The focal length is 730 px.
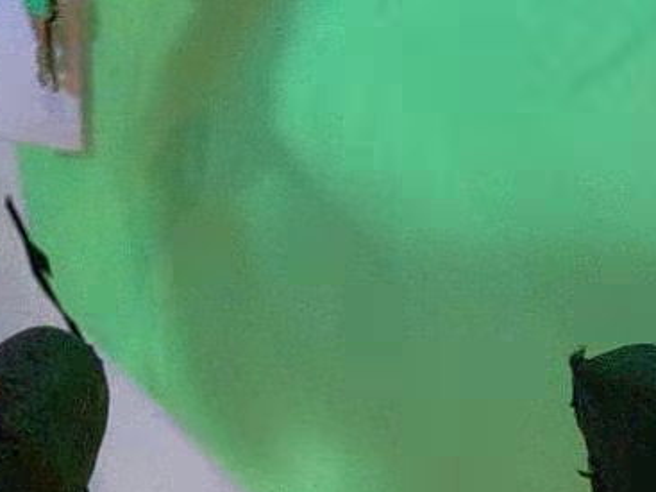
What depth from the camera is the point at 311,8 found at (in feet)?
0.773

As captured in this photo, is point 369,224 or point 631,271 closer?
point 631,271

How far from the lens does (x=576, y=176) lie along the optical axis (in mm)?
189

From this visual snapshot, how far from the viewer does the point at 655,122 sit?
17.2 cm

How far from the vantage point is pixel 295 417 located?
1.005ft

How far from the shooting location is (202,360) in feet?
1.146

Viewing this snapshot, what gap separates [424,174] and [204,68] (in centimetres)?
10.8

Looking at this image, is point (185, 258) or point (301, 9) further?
point (185, 258)

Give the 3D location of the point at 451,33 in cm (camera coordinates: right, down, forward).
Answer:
(3.3, -5.7, 20.3)

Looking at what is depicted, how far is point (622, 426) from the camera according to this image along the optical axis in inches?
3.50

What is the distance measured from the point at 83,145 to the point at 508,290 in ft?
0.801

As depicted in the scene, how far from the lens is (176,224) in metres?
0.331

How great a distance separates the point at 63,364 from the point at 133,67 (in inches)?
9.98

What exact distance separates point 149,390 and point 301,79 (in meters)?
0.231

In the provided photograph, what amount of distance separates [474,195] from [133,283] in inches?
8.89

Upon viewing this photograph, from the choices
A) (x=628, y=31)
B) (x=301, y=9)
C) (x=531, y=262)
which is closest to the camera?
(x=628, y=31)

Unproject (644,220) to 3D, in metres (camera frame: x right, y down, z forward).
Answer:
(0.076, -0.006, 0.179)

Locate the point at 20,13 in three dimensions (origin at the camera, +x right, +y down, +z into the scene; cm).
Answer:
(-14.1, -10.6, 33.1)

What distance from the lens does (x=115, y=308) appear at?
404mm

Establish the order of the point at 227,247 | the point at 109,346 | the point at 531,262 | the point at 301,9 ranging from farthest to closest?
the point at 109,346
the point at 227,247
the point at 301,9
the point at 531,262

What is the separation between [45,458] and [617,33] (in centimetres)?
15.6

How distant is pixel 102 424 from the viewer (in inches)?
3.71

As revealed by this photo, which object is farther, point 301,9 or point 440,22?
point 301,9
